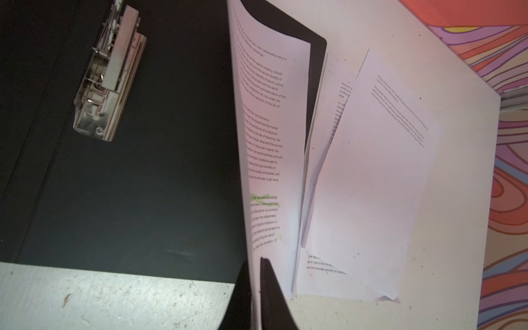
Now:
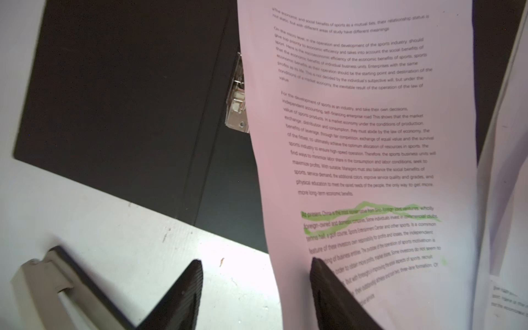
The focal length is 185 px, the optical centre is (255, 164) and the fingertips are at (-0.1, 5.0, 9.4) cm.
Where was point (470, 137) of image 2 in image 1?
[300, 151]
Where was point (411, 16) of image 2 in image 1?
[276, 54]
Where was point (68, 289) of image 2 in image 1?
out of view
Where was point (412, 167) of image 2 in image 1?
[268, 165]
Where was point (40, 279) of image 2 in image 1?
out of view
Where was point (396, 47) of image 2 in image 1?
[266, 72]
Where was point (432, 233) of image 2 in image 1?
[275, 216]
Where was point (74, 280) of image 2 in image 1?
out of view
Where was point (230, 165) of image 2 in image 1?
[81, 176]
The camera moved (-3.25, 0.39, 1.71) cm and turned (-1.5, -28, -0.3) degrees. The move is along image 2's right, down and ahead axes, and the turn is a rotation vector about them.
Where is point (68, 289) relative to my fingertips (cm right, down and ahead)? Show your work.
Same point in image 1: out of view, so can't triangulate
Estimated depth: about 20.8 cm
Right of the camera: about -21.1 cm
Down from the camera: about 13.3 cm
Offset = (right, down, depth) - fingertips = (-21.1, 13.3, 20.8) - (-0.1, 5.0, 9.4) = (-21.0, 8.3, 11.4) cm
If I closed now, would that point be between the fingertips? no
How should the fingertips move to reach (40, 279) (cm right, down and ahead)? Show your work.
Same point in image 1: out of view, so can't triangulate
Estimated depth: about 19.5 cm
Right of the camera: about -22.8 cm
Down from the camera: about 11.4 cm
Offset = (right, down, depth) - fingertips = (-22.8, 11.4, 19.5) - (-0.1, 5.0, 9.4) = (-22.7, 6.4, 10.1) cm
If I closed now, would that point be between the fingertips? no
